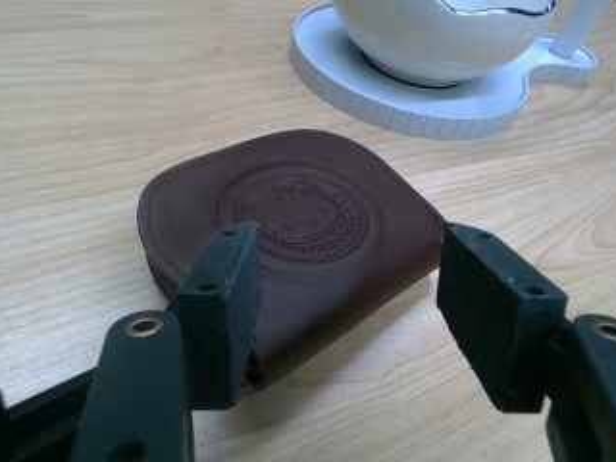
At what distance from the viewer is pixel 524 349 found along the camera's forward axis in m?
0.072

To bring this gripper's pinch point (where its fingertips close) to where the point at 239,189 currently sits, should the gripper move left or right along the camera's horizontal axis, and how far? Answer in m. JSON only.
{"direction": "left", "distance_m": 0.036}

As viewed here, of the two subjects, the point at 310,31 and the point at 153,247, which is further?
the point at 310,31

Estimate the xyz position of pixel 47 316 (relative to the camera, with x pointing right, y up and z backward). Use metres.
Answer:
(-0.090, -0.029, -0.143)

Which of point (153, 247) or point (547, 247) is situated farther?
point (547, 247)

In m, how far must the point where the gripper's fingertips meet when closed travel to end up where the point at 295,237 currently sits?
0.034

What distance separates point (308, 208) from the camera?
155mm

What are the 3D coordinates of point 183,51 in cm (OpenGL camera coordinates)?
(-8.1, 11.7, -27.2)

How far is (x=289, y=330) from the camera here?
0.395 ft

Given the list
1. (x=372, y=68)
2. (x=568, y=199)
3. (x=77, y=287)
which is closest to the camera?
(x=77, y=287)

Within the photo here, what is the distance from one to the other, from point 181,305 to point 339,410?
8.9 centimetres

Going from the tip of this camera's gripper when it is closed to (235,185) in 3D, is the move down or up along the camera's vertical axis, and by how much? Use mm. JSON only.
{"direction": "up", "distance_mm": 25}

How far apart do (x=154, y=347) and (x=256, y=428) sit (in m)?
0.083

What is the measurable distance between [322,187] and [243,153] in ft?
0.119

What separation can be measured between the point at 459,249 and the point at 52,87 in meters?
0.233

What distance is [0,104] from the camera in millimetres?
210

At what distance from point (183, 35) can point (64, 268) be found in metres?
0.197

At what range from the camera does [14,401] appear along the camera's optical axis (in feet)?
0.408

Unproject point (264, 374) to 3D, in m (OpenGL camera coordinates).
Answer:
(-0.012, -0.040, -0.115)

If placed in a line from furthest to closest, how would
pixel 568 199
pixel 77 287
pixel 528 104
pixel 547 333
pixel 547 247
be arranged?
pixel 528 104 → pixel 568 199 → pixel 547 247 → pixel 77 287 → pixel 547 333

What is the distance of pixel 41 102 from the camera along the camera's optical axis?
0.707 feet

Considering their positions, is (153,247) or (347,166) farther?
(347,166)

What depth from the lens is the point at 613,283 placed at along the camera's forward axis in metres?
0.195

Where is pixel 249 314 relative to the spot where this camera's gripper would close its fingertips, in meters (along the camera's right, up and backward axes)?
(-0.023, -0.010, 0.025)

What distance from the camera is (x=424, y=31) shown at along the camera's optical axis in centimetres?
21.8

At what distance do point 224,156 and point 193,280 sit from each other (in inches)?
4.00

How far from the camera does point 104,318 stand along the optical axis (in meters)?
0.146
